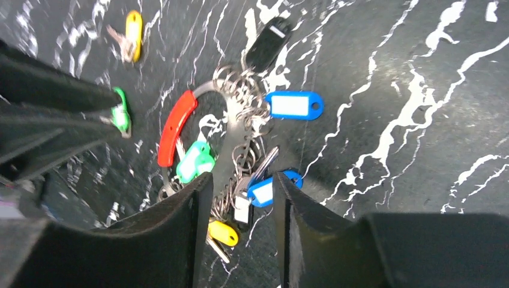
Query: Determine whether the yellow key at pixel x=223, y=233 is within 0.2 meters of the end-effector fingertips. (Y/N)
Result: Y
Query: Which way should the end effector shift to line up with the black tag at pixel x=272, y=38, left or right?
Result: The black tag at pixel x=272, y=38? right.
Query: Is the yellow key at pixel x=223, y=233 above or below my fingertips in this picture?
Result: In the picture, the yellow key at pixel x=223, y=233 is below the fingertips.
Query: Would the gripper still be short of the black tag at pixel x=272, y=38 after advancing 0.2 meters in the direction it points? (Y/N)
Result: N
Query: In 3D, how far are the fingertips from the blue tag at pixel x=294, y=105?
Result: Roughly 0.084 meters.
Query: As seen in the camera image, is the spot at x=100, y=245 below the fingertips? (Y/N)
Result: Y.
